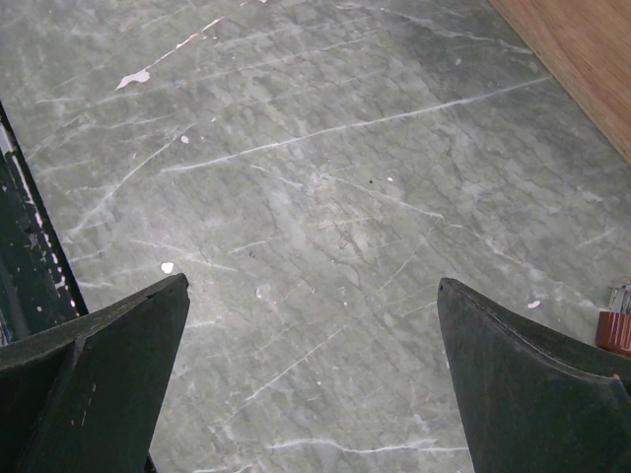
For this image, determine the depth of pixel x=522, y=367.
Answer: about 3.3 in
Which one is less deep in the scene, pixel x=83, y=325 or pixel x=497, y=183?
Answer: pixel x=83, y=325
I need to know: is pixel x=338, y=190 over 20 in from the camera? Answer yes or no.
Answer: no
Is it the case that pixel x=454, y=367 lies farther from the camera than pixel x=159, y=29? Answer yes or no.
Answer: no
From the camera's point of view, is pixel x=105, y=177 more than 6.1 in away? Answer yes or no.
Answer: yes
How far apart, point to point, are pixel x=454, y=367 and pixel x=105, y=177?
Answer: about 13.1 in
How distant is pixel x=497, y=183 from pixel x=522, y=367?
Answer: about 9.5 in
